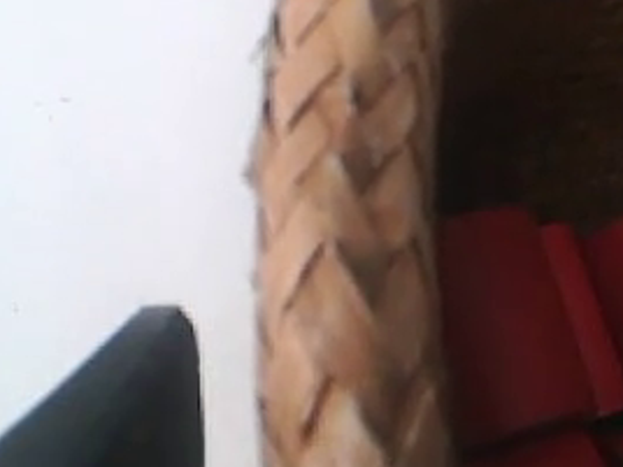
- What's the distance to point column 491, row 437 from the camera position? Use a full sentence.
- From the viewpoint of this photo, point column 491, row 437 is 28.9 centimeters away.
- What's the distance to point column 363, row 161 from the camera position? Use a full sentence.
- Seen from the camera, point column 363, row 161 lies at a depth of 8.9 centimeters.
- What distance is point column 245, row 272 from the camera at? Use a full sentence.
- From where the picture was taken, point column 245, row 272 is about 33.3 centimeters away.
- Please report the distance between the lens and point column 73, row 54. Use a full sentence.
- The camera's distance to point column 73, row 54 comes out to 34.2 centimeters.
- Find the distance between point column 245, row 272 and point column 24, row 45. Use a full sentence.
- Point column 245, row 272 and point column 24, row 45 sit about 9.3 centimeters from each other.
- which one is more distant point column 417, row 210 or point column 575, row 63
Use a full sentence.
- Depth comparison of point column 417, row 210 and point column 575, row 63: the farther is point column 575, row 63.
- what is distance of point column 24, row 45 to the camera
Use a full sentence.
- Judging by eye, point column 24, row 45 is 33.9 centimeters from the camera.
